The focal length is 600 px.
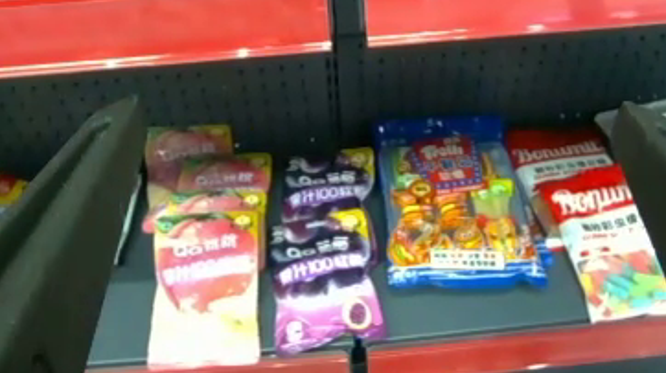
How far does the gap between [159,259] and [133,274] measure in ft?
0.169

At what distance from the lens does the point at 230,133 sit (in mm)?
763

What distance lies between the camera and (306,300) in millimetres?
620

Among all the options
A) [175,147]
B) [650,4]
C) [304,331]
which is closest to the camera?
[650,4]

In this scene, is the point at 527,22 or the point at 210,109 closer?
the point at 527,22

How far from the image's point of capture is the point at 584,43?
0.711 meters

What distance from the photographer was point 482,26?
299mm

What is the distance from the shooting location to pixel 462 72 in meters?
0.723

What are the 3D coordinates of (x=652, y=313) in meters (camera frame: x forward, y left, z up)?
(0.597, -0.319, -0.126)

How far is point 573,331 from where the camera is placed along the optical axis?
1.976 feet

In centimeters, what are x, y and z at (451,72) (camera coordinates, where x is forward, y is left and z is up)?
(72.1, -14.6, 13.9)

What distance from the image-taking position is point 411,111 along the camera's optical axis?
76.0 cm

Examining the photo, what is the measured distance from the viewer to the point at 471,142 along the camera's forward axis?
72.6cm

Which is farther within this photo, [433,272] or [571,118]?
[571,118]

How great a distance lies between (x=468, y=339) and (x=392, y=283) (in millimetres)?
91

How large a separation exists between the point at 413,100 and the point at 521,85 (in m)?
0.140

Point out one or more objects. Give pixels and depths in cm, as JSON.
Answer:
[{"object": "sachets", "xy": [459, 204], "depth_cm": 66.6}]

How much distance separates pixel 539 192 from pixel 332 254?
0.802 feet
